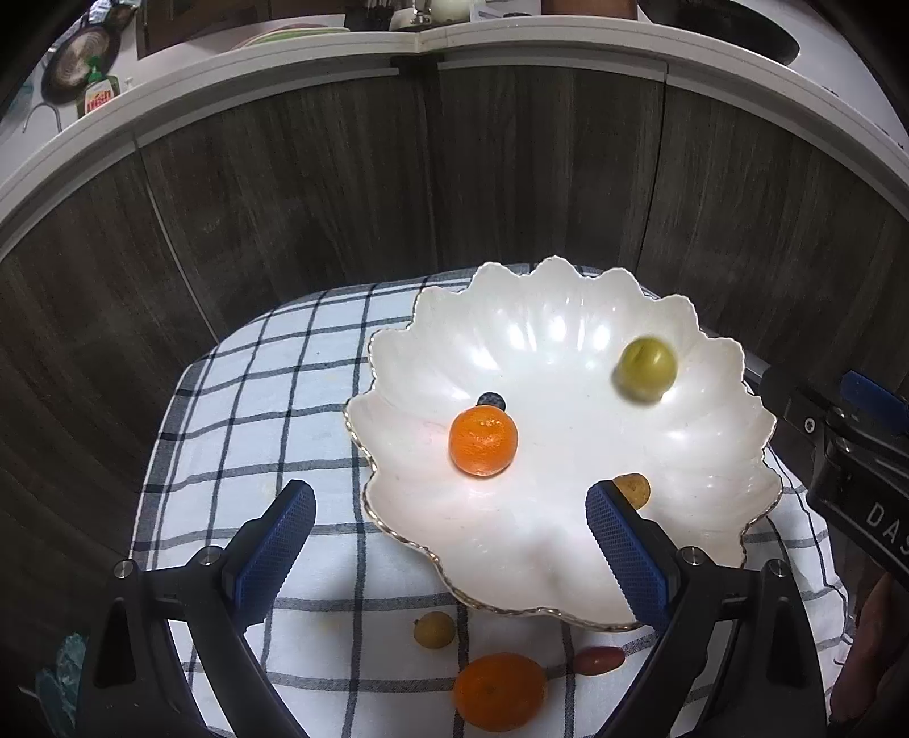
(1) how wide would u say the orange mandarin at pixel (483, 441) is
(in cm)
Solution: 4.6
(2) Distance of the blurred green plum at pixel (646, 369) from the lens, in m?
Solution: 0.234
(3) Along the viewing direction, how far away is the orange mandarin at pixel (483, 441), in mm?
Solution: 209
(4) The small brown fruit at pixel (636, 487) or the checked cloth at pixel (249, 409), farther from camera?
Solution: checked cloth
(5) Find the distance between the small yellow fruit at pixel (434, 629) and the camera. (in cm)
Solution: 15.2
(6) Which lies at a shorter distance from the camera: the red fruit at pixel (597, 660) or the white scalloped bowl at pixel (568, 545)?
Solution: red fruit
